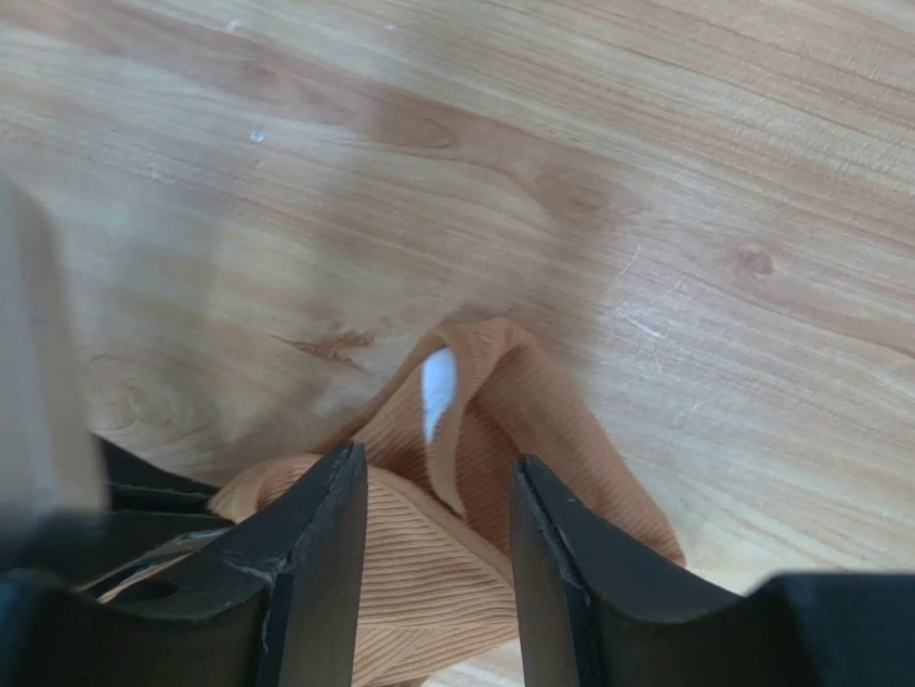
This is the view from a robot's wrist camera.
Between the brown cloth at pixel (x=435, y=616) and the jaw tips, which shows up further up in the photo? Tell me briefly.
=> In the photo, the jaw tips appear further up.
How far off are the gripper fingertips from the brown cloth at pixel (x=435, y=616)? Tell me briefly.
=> About 5.7 centimeters.
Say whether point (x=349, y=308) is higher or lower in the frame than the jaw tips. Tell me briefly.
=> Point (x=349, y=308) is higher in the frame.
